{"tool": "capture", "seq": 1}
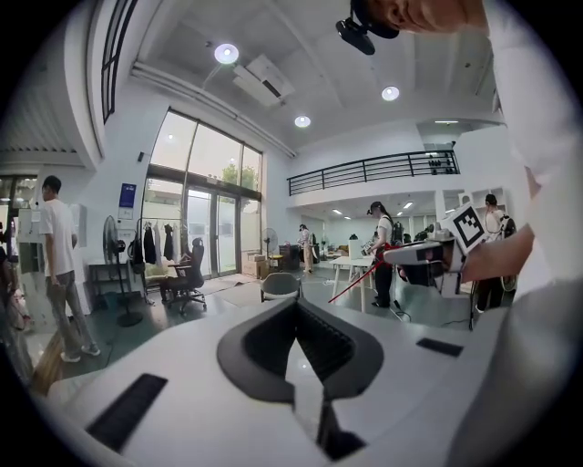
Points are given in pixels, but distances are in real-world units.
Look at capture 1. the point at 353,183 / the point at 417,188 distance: 6.5 ft
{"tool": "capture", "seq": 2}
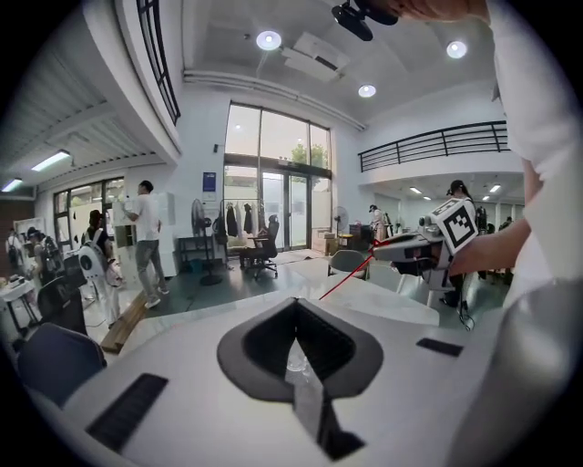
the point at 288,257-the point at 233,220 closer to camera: the point at 233,220
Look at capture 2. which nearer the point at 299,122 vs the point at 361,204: the point at 299,122
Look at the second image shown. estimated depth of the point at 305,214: 13.7 ft
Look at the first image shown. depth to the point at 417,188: 10.3 ft
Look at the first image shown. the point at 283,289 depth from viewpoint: 4.8 ft
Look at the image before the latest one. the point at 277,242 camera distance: 15.2 ft
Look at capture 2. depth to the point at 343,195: 14.4 ft
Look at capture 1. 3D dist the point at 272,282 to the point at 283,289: 0.5 ft
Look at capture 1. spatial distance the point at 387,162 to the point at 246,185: 14.8 ft
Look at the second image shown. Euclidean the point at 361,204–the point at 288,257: 11.1 ft
